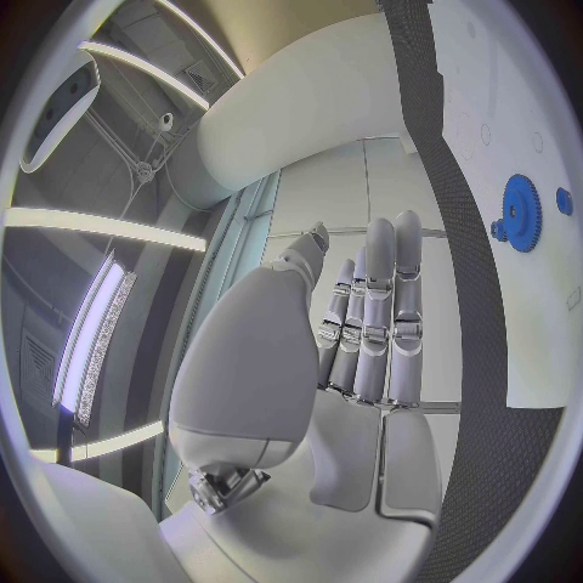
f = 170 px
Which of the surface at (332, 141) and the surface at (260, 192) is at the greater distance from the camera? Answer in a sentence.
Between the surface at (332, 141) and the surface at (260, 192), the more distant from the lens is the surface at (260, 192).
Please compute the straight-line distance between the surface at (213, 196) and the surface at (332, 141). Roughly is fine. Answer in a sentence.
As the crow flies, the surface at (213, 196) to the surface at (332, 141) is 137 cm.
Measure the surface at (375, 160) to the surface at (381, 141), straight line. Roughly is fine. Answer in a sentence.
Going straight from the surface at (375, 160) to the surface at (381, 141) covers 28 cm.
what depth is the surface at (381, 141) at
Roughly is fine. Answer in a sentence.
From the viewpoint of this photo, the surface at (381, 141) is 120 cm away.
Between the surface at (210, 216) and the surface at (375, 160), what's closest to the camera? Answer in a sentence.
Looking at the surface at (210, 216) and the surface at (375, 160), the camera sits closer to the surface at (375, 160).
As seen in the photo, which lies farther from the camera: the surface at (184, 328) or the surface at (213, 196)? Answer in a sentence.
In terms of distance to the camera, between the surface at (184, 328) and the surface at (213, 196) the larger belongs to the surface at (213, 196).
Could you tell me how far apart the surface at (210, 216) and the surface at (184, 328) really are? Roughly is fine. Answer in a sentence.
The distance of the surface at (210, 216) from the surface at (184, 328) is about 124 cm.
